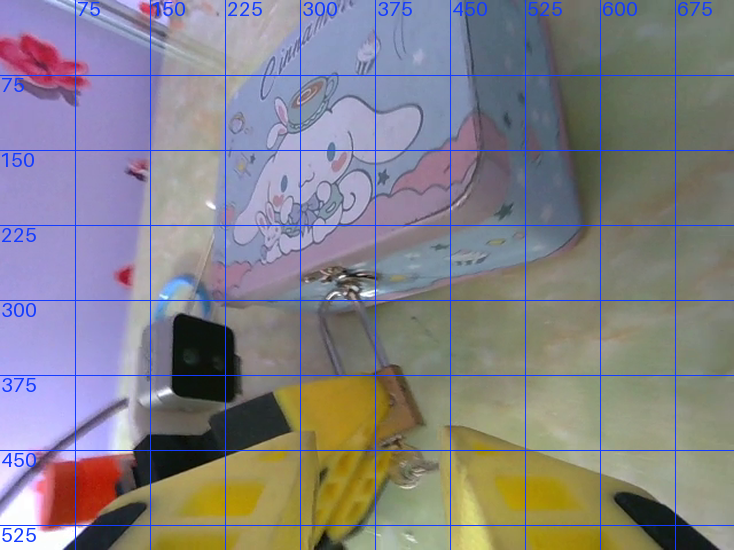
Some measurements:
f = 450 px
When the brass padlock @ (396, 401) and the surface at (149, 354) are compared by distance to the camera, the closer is the brass padlock @ (396, 401).
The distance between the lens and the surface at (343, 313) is 11.0 inches.
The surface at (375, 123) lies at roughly 6.4 inches from the camera.
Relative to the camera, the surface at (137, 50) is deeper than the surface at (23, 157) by 4.3 inches.
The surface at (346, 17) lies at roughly 7.3 inches from the camera.
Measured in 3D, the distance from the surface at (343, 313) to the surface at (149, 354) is 4.5 inches.
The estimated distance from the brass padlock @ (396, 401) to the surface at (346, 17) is 6.2 inches.
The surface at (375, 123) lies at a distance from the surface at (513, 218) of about 2.4 inches.
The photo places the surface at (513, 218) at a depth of 5.8 inches.
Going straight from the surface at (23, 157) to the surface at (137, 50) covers 10.0 inches.
